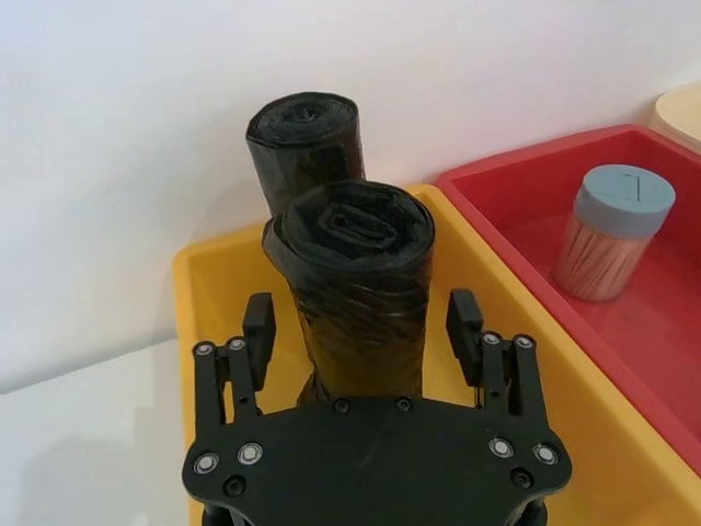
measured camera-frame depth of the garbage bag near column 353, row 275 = 119 millimetres.
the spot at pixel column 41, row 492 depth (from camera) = 247 millimetres.
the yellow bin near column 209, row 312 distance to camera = 284 millimetres.
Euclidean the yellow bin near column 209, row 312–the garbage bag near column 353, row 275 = 192 millimetres.
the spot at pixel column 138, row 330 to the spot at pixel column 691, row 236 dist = 432 millimetres.
